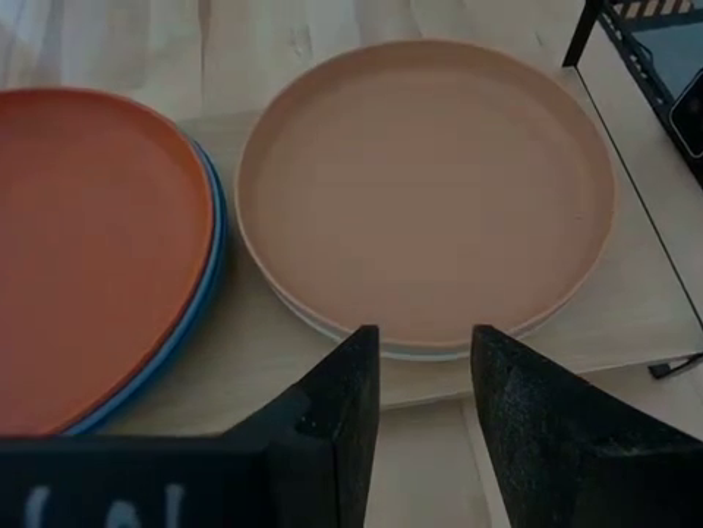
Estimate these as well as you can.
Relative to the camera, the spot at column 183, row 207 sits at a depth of 240 millimetres.
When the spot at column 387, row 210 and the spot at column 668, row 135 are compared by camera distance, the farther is the spot at column 668, row 135.
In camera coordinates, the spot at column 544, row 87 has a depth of 254 millimetres.
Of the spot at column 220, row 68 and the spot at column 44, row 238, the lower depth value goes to the spot at column 44, row 238.
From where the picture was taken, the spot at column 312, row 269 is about 247 millimetres away.
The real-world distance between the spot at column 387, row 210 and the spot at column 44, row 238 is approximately 173 millimetres.
